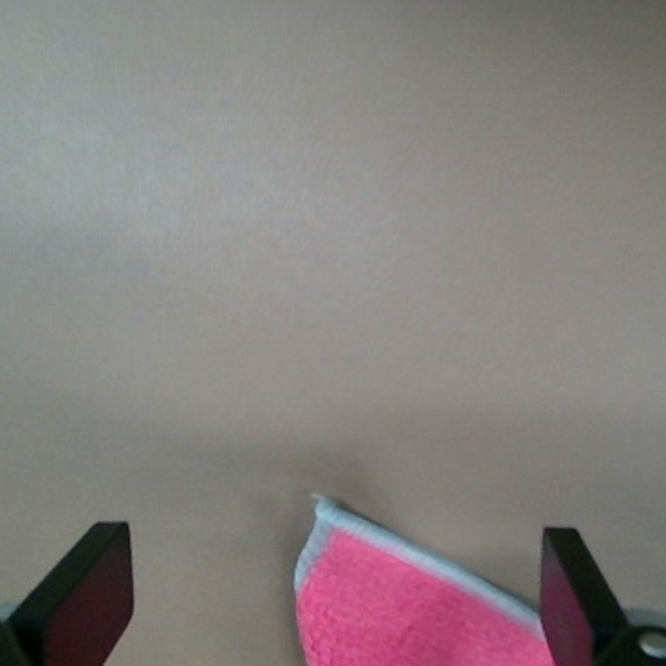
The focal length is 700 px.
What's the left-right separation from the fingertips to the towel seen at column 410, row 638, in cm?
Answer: right by 1.8
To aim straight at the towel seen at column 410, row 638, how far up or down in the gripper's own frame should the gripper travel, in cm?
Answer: down by 5.8
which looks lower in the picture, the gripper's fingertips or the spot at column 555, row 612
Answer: The spot at column 555, row 612
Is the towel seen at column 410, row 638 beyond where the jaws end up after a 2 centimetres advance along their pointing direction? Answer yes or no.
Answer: Yes
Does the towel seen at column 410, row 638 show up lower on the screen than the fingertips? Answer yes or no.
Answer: Yes
